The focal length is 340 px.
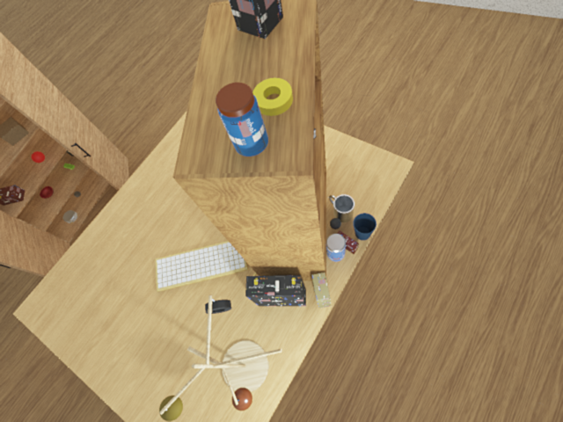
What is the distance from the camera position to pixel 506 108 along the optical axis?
2.188 meters

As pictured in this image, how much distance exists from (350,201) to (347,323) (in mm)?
825

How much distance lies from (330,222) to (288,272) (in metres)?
0.270

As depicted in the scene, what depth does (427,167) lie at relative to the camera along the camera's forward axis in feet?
6.884

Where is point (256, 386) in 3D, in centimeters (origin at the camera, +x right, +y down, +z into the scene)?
(-8.1, 56.7, 109.7)

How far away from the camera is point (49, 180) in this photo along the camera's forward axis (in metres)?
2.219

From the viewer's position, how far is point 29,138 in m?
1.814

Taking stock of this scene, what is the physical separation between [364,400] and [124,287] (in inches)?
48.32

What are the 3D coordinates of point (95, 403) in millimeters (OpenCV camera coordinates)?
(-995, 1032, 1814)

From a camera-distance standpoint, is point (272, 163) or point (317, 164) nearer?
point (272, 163)

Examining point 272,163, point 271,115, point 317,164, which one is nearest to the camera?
point 272,163

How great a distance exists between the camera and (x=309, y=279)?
3.946ft

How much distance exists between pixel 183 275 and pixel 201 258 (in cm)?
8.9

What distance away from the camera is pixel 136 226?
1.429 m

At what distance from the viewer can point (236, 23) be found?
69.7cm

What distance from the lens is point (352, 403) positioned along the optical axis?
1.641m

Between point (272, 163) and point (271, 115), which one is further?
point (271, 115)

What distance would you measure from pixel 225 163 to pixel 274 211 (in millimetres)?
154

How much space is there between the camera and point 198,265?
1296 millimetres

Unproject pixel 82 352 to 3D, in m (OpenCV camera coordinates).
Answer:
(-0.728, 0.519, 1.240)

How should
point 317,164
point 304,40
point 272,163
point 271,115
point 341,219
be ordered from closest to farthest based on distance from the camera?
point 272,163
point 271,115
point 304,40
point 317,164
point 341,219

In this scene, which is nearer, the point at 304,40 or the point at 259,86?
the point at 259,86

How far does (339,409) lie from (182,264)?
3.461ft
